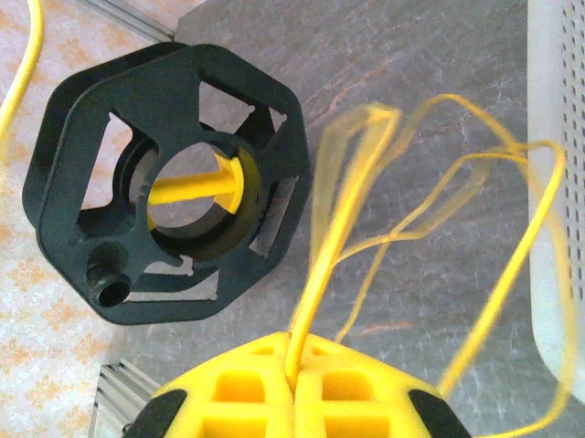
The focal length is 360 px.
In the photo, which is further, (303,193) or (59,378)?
(59,378)

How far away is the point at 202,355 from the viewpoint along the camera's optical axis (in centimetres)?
51.6

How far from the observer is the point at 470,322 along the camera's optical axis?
0.289 metres

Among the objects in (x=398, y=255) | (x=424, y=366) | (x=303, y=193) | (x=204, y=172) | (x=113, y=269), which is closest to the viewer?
(x=113, y=269)

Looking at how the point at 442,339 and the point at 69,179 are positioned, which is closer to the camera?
the point at 69,179

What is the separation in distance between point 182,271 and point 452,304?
26.1 centimetres

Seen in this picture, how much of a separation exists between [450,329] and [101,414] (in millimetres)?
713

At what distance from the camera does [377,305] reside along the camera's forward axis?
34.7 cm

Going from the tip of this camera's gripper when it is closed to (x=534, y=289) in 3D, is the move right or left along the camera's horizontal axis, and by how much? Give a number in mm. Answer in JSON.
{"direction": "right", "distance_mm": 119}

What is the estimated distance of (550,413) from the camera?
247 millimetres

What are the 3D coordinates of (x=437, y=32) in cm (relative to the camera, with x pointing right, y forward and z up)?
(14.0, 35.0, 18.2)

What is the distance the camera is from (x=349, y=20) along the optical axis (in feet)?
1.409

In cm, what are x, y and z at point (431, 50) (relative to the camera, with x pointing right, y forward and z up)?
(13.4, 35.1, 16.4)

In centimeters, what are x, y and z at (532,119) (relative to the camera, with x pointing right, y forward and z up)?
(12.6, 18.9, 5.1)

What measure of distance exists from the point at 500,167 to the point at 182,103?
263mm

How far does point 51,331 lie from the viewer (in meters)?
0.668

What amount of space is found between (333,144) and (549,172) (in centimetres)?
25.8

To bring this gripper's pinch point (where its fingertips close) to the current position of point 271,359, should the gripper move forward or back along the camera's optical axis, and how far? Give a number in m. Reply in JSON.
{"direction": "back", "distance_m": 0.018}

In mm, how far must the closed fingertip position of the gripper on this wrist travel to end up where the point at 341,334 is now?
292

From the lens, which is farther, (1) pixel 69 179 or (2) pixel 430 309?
(2) pixel 430 309

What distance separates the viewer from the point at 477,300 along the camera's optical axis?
0.946 feet

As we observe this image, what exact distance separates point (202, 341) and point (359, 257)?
0.954 feet

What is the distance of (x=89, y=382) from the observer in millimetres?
718

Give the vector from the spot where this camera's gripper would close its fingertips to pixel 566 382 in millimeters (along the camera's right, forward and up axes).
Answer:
(124, 70, -42)

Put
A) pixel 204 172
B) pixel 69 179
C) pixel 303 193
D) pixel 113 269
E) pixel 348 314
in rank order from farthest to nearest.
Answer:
pixel 204 172, pixel 303 193, pixel 348 314, pixel 113 269, pixel 69 179

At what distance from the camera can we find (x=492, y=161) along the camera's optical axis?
298 millimetres

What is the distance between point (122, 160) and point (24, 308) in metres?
0.506
